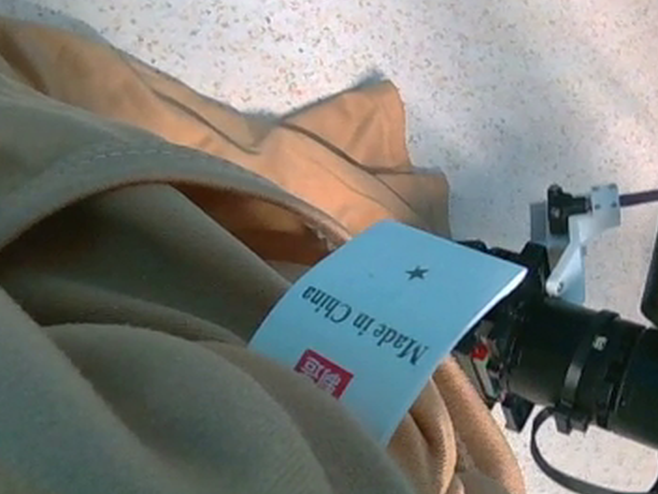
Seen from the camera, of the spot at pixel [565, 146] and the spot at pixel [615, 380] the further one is the spot at pixel [565, 146].
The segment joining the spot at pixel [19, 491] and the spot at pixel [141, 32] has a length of 34 centimeters.
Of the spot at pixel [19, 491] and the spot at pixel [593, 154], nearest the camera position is the spot at pixel [19, 491].
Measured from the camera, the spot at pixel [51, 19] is 35 centimeters away.
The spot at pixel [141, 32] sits 37 centimeters from the camera.
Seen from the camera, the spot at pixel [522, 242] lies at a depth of 55 centimeters.
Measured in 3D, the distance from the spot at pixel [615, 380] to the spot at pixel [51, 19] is 31 centimeters.
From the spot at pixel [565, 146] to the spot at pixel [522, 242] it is 10 centimeters.
